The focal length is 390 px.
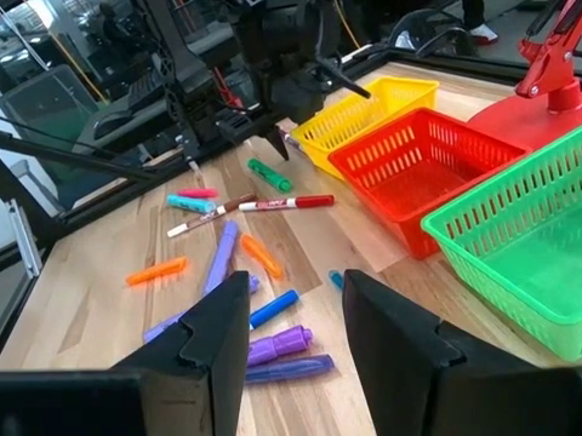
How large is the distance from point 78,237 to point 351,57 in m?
0.646

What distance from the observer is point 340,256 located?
14.60 inches

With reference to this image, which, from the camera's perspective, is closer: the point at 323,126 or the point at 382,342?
the point at 382,342

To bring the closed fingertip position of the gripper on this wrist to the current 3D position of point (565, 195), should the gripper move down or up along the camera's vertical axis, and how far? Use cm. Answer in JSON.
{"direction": "up", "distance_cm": 3.5}

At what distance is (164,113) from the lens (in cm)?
103.7

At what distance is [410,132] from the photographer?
42.1cm

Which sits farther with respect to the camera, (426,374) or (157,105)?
(157,105)

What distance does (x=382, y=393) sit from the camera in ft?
0.263

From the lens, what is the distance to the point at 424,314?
0.078 metres

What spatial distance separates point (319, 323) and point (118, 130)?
0.913 meters

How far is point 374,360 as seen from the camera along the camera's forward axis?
0.274 feet

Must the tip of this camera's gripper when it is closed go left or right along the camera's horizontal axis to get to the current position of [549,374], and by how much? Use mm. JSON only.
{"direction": "right", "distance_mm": 23}

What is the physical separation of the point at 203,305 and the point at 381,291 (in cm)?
4.0

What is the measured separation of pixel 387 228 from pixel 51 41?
3.629 metres

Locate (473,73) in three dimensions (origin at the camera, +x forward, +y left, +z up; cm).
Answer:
(55.5, -25.0, 20.0)

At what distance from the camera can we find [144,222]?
0.622 m

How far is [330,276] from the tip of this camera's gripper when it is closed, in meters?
0.248

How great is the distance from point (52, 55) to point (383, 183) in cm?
357.6

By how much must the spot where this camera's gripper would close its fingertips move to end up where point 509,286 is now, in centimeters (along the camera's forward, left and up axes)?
(10.5, -11.3, -1.8)

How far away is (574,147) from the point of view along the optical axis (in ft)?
0.946

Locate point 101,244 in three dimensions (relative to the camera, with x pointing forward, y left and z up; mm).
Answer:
(623, 314, -43)

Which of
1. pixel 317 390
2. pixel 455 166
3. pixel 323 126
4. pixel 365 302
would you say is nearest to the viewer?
pixel 365 302

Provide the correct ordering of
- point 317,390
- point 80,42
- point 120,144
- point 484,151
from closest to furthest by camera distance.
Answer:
point 317,390
point 484,151
point 120,144
point 80,42

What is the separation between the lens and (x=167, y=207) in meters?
0.628

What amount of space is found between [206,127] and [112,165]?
7.43 inches

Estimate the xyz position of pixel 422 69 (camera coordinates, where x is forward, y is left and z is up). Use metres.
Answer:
(0.655, -0.214, 0.244)
